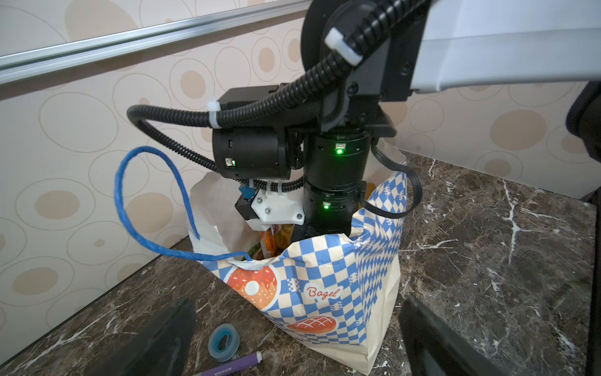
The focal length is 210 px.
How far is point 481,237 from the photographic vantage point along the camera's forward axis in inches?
17.57

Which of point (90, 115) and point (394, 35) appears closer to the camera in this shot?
point (394, 35)

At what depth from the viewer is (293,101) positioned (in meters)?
0.127

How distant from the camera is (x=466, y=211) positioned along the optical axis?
503 mm

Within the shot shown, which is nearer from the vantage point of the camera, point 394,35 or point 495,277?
point 394,35

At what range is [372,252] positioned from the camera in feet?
0.754

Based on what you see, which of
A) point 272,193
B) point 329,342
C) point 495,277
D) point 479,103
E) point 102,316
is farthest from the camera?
point 479,103

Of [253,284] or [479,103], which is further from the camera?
[479,103]

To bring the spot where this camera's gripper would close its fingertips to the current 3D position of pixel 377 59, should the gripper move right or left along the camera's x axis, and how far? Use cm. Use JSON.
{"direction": "right", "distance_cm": 4.2}

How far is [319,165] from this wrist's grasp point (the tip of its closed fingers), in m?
0.101

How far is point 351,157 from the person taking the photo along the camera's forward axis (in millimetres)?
160

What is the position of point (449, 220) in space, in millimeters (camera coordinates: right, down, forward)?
(353, 72, 490)

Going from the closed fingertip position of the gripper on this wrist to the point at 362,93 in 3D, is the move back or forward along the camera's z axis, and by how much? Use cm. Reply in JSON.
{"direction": "forward", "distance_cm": 2.5}

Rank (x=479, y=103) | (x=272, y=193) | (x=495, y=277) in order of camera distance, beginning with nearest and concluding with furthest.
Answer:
(x=272, y=193), (x=495, y=277), (x=479, y=103)

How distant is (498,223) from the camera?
0.465 m

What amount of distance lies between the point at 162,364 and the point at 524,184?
30.83 inches

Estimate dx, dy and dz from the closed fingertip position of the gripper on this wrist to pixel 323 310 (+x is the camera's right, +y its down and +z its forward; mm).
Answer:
(24, 60, 107)

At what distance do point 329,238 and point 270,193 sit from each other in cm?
8.1

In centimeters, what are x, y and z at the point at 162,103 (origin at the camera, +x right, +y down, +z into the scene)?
(-30.5, -17.7, 47.3)

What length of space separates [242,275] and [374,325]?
20.5cm

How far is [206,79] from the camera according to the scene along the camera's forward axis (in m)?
0.518

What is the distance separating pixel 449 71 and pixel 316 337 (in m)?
0.267

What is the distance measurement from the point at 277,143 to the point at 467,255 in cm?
47.4

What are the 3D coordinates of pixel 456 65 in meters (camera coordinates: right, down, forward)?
(0.091, -0.065, 0.120)

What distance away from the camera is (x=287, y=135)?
16.0 centimetres

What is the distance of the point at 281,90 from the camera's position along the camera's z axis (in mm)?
127

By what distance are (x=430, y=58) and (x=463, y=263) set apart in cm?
43.9
